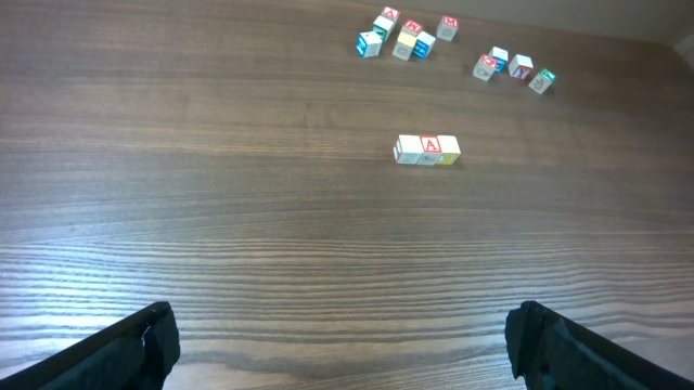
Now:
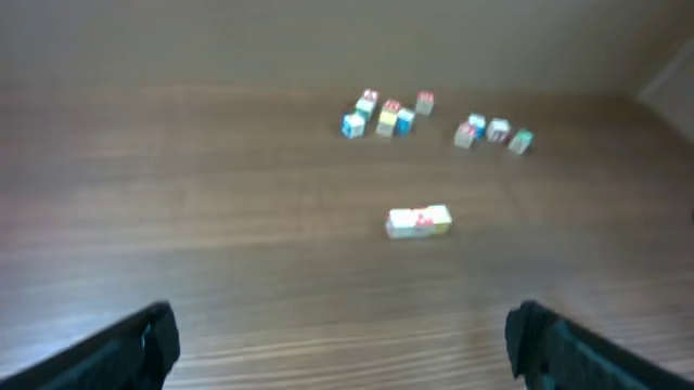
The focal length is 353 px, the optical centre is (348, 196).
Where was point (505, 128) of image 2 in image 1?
[529, 65]
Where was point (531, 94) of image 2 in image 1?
[563, 32]
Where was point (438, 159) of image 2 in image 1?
[454, 90]
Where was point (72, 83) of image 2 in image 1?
out of view
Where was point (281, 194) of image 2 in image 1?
[288, 107]
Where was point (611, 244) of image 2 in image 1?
[616, 193]
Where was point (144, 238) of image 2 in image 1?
[145, 137]
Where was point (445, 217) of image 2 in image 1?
[454, 147]
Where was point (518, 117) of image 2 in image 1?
[544, 56]
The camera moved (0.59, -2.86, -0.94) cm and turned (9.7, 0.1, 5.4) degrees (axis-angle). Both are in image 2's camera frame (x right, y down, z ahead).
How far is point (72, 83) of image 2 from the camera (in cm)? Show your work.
In image 1: out of view, so can't triangulate
Estimated depth ≈ 62.5 cm
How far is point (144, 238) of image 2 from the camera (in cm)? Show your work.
In image 1: (145, 137)
Lens distortion: small
With the camera's turn undone = (145, 137) rotated by (-9.7, -0.1, -5.4) degrees = (144, 216)
Shift in y = 216 - 238 = -22 px
Pixels from centre = 216 - 196 = 20 px
Depth = (focal length * move down - pixels from centre * move ahead) / shift = (353 * (-2.86) - 20 * (-0.94)) / (-22) = (-1009.58 - (-18.8)) / (-22) = -990.78 / (-22) = 45.0 cm
